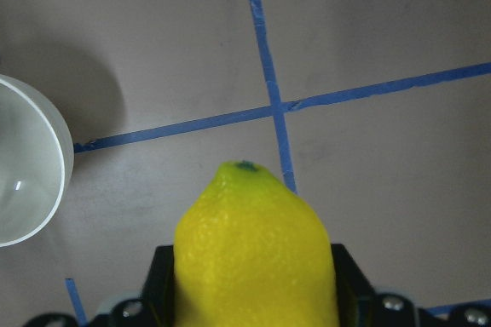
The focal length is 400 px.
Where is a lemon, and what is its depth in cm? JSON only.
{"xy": [255, 263], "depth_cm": 12.4}
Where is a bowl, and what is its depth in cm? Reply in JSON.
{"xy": [8, 141], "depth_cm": 38.5}
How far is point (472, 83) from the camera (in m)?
0.345
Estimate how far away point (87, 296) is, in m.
0.421
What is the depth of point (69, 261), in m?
0.412
